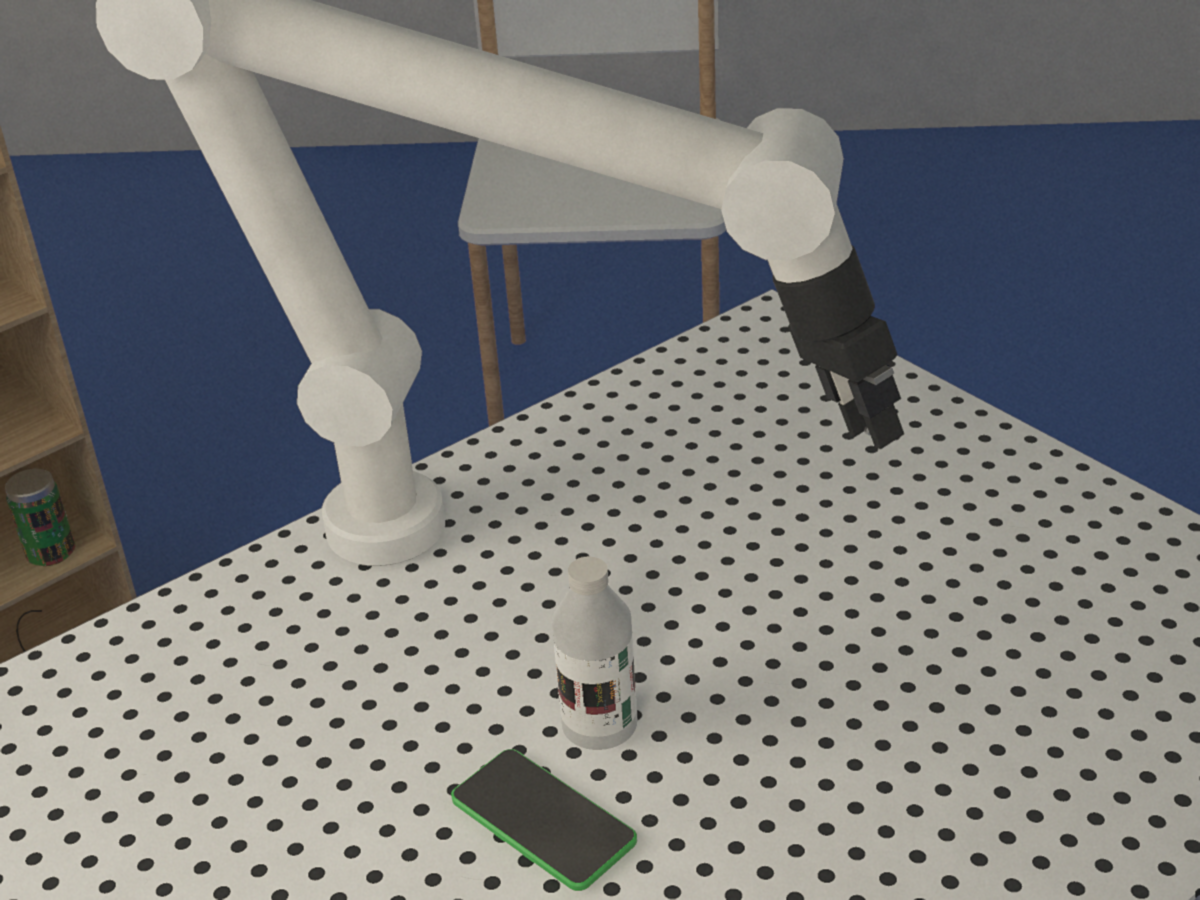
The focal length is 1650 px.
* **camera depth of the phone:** 1.3 m
